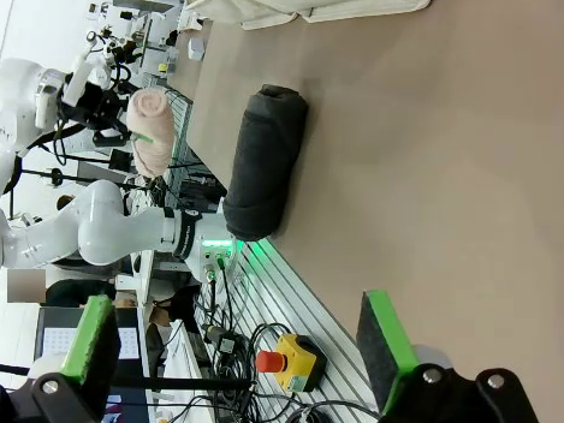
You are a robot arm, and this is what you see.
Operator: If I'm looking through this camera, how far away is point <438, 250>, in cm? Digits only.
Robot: 33.9
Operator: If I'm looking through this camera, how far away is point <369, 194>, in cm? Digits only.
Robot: 43.2
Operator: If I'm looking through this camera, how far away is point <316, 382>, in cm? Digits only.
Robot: 69.8
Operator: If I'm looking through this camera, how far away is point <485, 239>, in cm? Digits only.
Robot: 29.6
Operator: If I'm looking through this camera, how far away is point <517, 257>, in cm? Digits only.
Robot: 26.9
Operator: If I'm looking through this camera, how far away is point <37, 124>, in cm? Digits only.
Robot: 67.5
